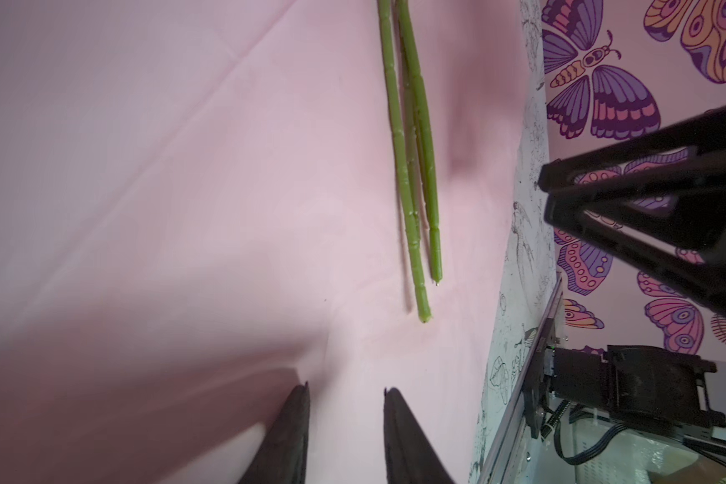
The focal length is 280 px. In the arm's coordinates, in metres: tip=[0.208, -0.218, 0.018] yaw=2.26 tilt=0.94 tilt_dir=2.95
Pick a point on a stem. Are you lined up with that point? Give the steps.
Stem: at (386, 32)
Going straight down, the gripper lands at: (316, 394)
Offset right in the picture: about 0.035 m
Offset up in the picture: about 0.148 m
Picture right, in the arm's axes = (cos(yaw), sin(yaw)) = (cos(2.26), sin(2.26)) = (-0.636, 0.772)
Picture up, in the arm's axes = (-sin(yaw), cos(yaw)) = (-0.772, -0.636)
Move = offset right * picture right + offset up * picture up = 0.035 * (-0.636, 0.772) + 0.148 * (-0.772, -0.636) = (-0.137, -0.067) m
New position = tip + move = (0.208, -0.218) + (-0.137, -0.067) = (0.071, -0.285) m
Length of the move = sqrt((-0.137)^2 + (-0.067)^2) = 0.153 m
Lined up (within 0.02 m)? 0.153 >= 0.02, so no
